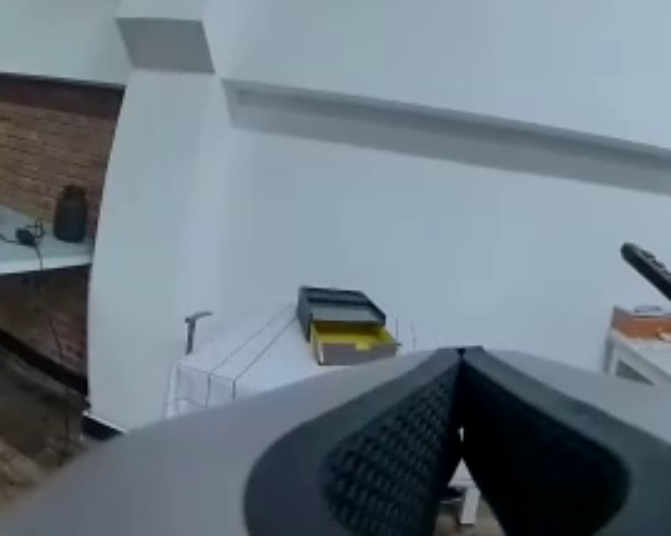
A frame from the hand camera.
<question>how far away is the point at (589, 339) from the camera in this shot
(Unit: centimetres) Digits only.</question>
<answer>126.1</answer>
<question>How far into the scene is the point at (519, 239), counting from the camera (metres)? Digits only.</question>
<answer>1.271</answer>
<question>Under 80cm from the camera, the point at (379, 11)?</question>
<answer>No.</answer>
